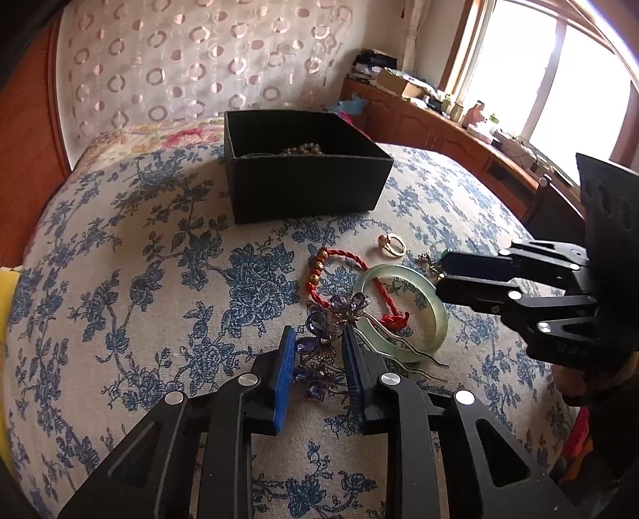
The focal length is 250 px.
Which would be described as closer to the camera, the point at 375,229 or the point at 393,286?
the point at 393,286

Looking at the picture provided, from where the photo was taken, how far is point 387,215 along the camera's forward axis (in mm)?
229

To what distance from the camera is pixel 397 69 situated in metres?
1.494

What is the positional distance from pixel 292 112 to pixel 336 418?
28.2 centimetres

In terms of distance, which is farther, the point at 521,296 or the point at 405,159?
the point at 405,159

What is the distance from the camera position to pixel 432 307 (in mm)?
167

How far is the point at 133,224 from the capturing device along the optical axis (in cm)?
16.2

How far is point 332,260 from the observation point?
0.177 meters

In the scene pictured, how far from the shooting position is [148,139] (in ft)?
2.730

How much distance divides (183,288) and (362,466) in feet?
0.476

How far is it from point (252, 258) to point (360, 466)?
0.474ft

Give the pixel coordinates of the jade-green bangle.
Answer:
[399,311]

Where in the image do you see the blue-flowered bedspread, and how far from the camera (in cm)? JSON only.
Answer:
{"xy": [160, 280], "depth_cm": 13.8}

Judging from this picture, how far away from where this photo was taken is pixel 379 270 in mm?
179

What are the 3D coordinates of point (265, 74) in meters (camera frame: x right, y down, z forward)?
(-0.428, -1.586, 1.465)

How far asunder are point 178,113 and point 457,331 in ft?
7.085

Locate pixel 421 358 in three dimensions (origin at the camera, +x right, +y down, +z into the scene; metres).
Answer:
(0.065, 0.055, 0.140)

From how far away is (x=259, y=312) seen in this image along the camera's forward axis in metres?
0.140
